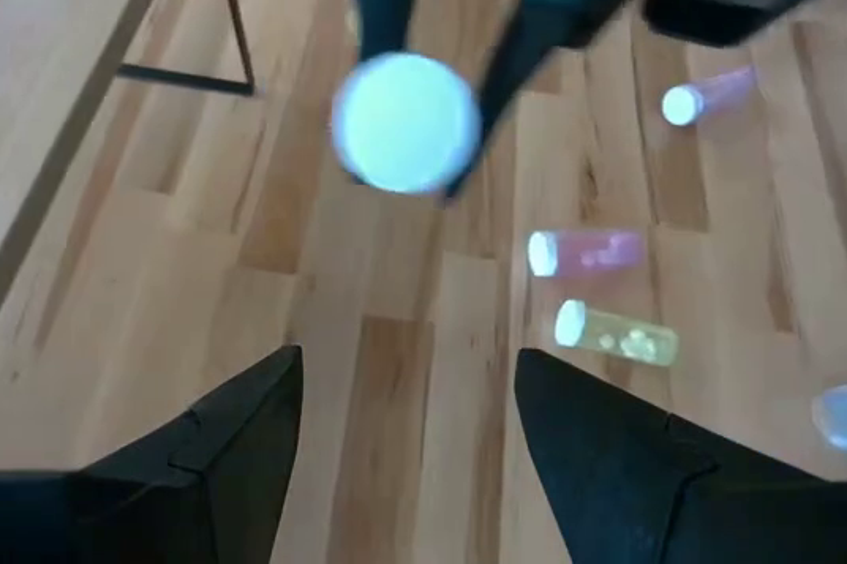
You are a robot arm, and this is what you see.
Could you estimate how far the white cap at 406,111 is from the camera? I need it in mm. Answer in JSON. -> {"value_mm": 100}
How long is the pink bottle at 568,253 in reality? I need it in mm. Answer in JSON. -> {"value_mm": 74}
